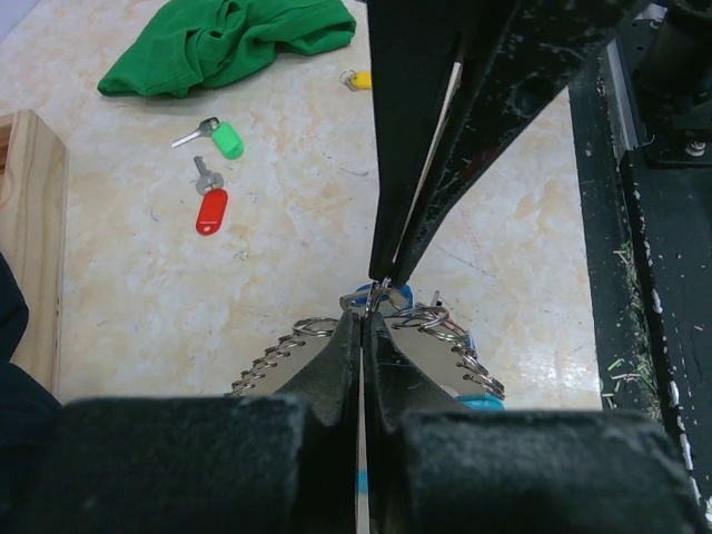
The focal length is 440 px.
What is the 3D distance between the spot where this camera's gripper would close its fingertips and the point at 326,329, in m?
0.023

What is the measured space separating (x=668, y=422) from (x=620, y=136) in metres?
0.247

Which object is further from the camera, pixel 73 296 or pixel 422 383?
pixel 73 296

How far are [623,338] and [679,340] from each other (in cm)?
3.2

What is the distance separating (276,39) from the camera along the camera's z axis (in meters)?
0.452

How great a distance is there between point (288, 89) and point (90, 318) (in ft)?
0.954

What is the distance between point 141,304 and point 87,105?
284 mm

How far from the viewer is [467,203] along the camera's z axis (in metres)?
0.357

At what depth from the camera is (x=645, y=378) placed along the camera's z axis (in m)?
0.288

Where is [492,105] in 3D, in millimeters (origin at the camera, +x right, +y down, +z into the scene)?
(28, -35, 93)

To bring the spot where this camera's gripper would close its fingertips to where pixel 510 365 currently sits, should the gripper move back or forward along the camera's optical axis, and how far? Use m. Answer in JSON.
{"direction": "forward", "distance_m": 0.137}

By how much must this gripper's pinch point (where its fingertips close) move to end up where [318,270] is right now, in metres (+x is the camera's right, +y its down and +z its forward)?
(-0.034, -0.017, 0.189)

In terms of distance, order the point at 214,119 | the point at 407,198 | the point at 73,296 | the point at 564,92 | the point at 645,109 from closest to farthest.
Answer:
the point at 407,198, the point at 73,296, the point at 645,109, the point at 564,92, the point at 214,119

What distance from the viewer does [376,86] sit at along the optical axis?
0.096m

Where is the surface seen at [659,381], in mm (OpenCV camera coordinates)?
(195, 74, 282)

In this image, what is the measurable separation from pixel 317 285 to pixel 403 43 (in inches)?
10.06

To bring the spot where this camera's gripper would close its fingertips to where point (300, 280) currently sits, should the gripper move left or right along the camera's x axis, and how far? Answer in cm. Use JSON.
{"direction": "left", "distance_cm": 4.8}

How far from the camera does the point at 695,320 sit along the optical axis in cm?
28.6

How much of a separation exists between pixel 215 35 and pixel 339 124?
16.5 cm

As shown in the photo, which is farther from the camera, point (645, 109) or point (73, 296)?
point (645, 109)

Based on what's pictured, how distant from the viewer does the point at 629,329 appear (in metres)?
0.306

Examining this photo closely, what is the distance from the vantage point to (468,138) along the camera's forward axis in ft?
0.329

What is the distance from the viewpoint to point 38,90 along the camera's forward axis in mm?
503

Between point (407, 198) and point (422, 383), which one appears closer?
point (422, 383)

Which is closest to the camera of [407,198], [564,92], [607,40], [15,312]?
[607,40]

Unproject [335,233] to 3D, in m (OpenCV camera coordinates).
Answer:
(-0.021, -0.028, 0.356)

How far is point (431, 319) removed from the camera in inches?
6.44
